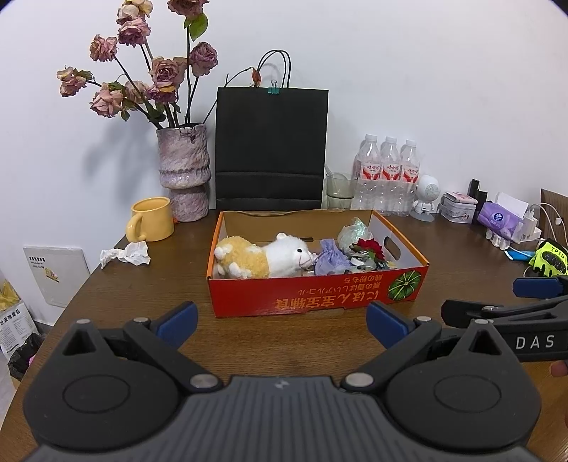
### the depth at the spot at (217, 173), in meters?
0.590 m

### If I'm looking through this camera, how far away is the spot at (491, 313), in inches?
4.3 in

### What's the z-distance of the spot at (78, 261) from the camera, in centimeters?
80.5 cm

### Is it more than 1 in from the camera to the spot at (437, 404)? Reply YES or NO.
YES

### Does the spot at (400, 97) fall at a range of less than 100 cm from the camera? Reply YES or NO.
YES

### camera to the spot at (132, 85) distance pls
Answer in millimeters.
478 mm

